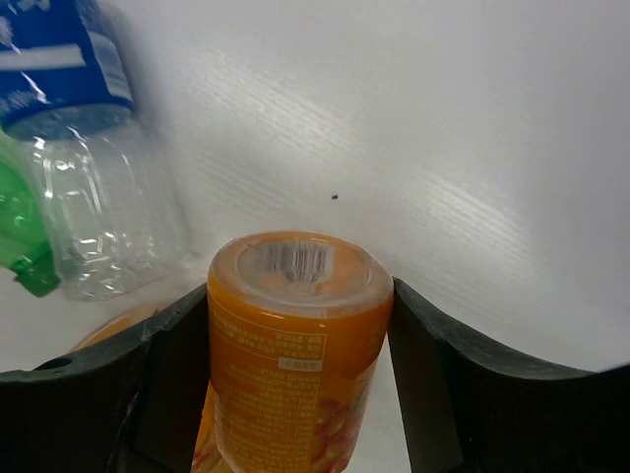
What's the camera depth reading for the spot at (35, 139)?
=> 192 mm.
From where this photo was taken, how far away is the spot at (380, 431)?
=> 248 mm.
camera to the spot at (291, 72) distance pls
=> 222 mm.
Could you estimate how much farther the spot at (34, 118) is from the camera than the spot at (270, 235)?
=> 34 mm.
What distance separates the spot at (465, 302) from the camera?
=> 231 mm.
